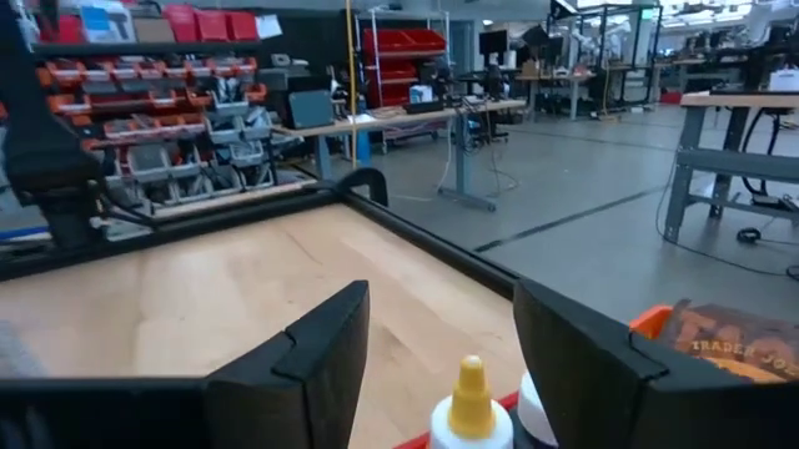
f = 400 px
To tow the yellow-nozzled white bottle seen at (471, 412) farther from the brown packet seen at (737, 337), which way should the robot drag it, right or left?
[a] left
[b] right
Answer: a
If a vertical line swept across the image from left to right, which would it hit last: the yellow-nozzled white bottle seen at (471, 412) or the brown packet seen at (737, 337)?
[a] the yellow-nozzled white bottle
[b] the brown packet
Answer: b
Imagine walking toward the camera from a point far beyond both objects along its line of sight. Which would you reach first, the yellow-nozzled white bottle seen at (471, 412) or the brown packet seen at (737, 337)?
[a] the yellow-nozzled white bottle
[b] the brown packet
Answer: b
